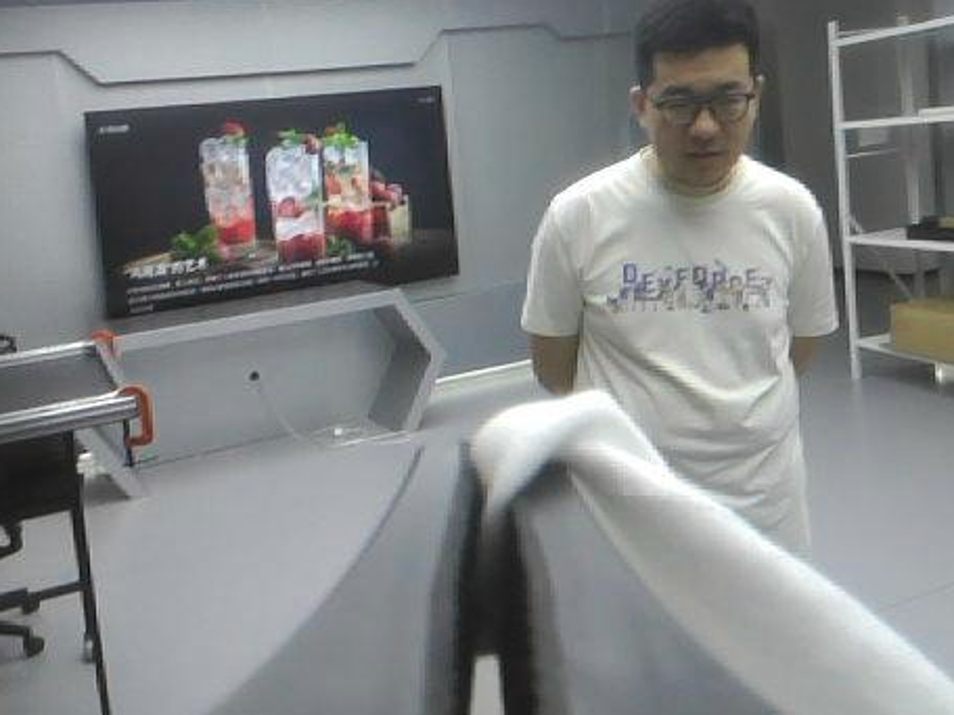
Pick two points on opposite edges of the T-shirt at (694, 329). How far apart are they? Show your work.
True span ~ 39.6 cm
Edges: (525, 298), (789, 347)
Span in the image = sqrt((789 - 525)**2 + (347 - 298)**2) = 269 px
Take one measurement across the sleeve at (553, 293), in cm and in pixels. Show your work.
True span ~ 16.3 cm
Edges: (549, 336), (560, 232)
Span in the image = sqrt((560 - 549)**2 + (336 - 232)**2) = 105 px
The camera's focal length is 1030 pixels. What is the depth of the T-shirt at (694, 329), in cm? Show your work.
Depth = focal length * true span / span in the image = 1030 * 39.6 / 269 = 151.6 cm
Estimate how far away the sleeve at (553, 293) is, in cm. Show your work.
Depth = focal length * true span / span in the image = 1030 * 16.3 / 105 = 159.9 cm
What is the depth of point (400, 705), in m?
0.068
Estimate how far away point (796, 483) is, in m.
1.558
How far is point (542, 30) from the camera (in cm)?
554.1
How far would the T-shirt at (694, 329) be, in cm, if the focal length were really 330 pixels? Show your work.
Depth = focal length * true span / span in the image = 330 * 39.6 / 269 = 48.6 cm
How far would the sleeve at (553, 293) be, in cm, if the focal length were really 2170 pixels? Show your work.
Depth = focal length * true span / span in the image = 2170 * 16.3 / 105 = 336.9 cm
